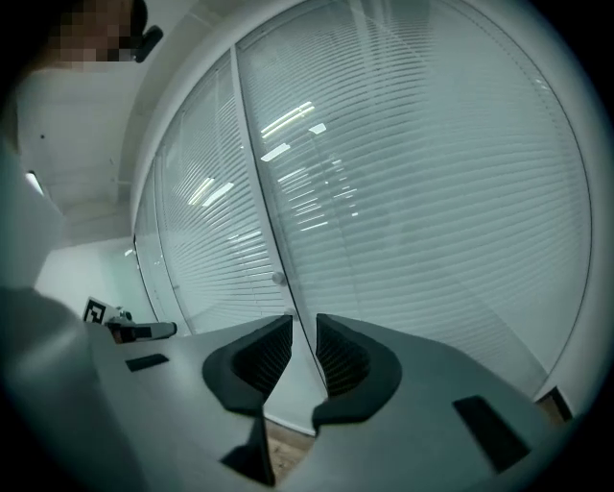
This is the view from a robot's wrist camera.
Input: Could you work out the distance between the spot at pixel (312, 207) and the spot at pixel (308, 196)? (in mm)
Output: 28
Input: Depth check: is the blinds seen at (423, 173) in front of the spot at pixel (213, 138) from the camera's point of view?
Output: Yes
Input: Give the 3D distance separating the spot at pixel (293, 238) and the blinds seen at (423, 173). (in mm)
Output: 339
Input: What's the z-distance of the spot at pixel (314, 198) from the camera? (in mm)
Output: 341
